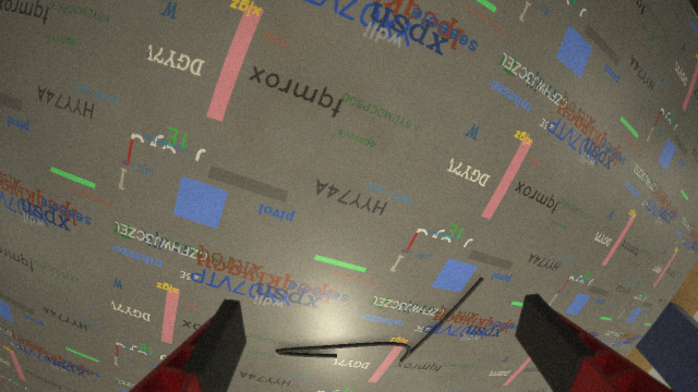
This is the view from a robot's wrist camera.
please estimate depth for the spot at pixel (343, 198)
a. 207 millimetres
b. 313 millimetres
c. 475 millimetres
a
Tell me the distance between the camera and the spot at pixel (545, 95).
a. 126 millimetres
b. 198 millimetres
b
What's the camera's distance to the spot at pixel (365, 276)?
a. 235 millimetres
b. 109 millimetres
a
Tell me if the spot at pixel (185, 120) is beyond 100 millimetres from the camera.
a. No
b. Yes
b
